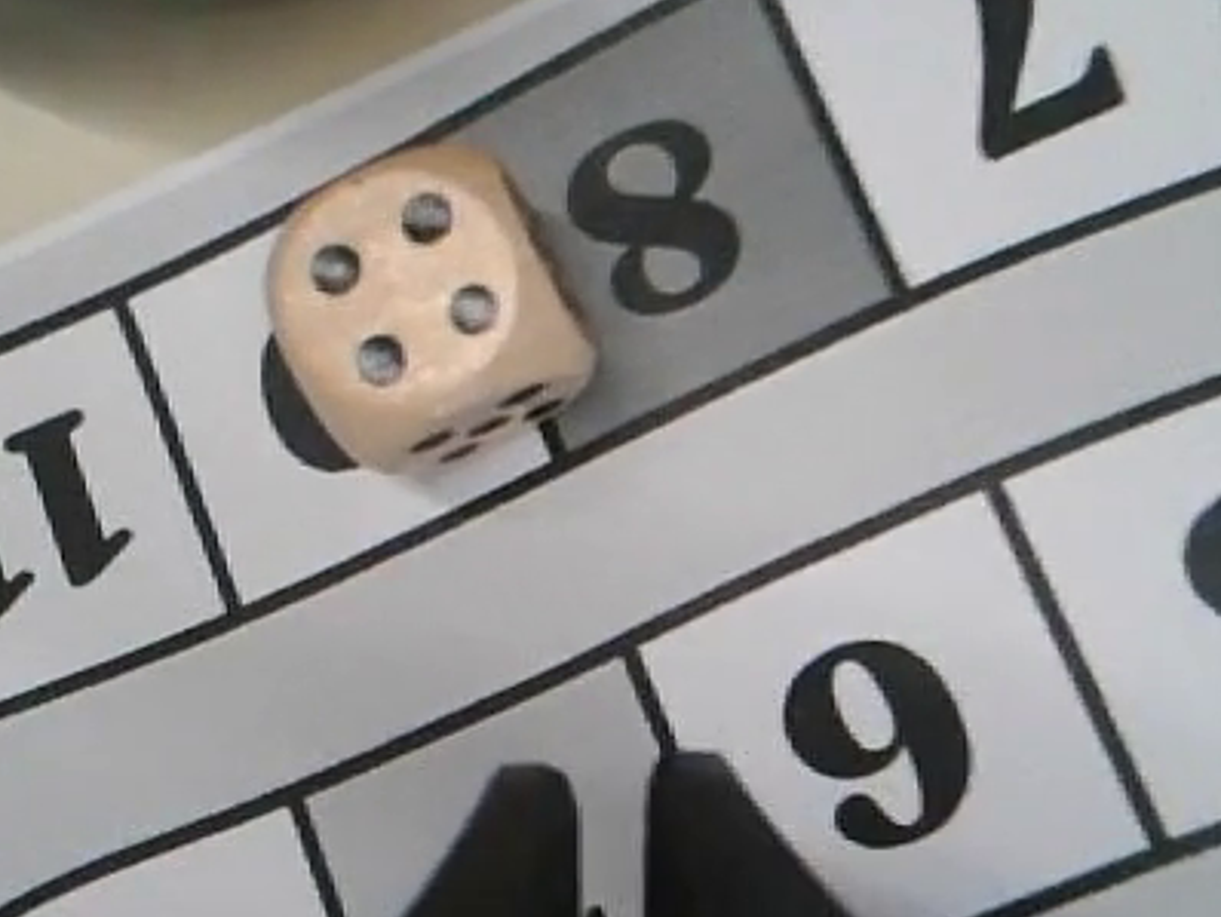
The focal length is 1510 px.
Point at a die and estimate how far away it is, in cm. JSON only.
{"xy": [424, 311], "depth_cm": 16.2}
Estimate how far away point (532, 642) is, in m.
0.185
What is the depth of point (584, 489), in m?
0.186
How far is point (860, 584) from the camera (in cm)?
17.8
